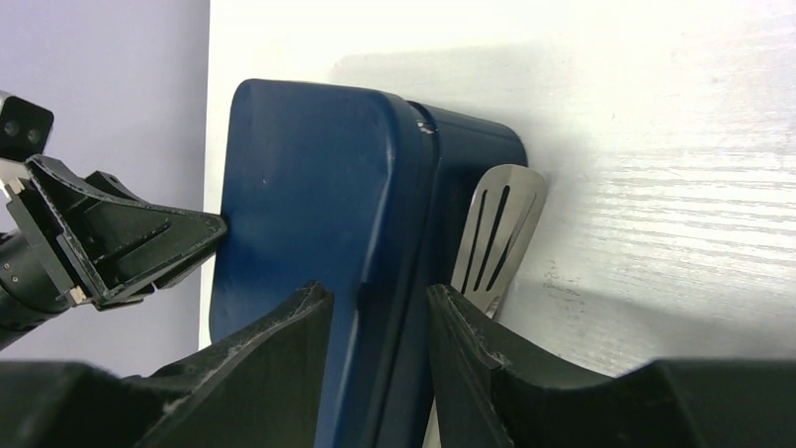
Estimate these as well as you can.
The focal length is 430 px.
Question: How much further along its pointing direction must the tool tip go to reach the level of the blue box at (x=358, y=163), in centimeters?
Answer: about 3.4cm

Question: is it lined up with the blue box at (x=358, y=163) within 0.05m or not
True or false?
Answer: true

